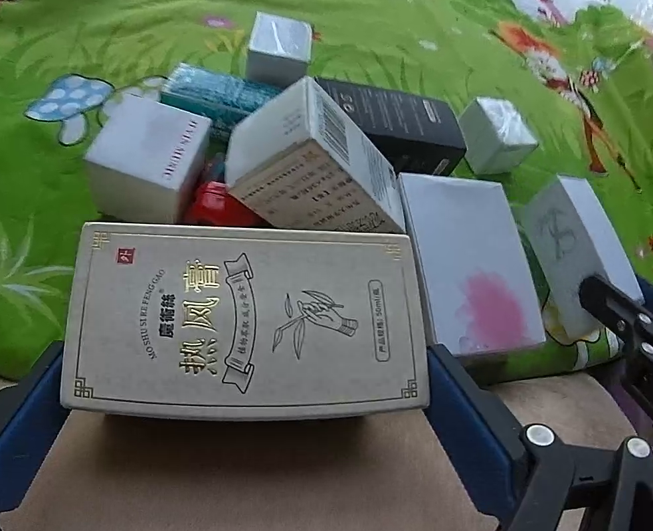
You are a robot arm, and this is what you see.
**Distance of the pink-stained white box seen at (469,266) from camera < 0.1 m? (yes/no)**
No.

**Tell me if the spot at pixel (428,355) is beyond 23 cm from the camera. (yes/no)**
No.

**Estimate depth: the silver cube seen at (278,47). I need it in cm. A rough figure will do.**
20 cm.

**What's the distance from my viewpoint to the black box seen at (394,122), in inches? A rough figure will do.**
8 in.

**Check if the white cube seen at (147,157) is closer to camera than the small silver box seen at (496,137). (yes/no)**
Yes.

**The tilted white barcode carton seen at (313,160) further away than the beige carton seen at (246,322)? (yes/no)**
Yes.

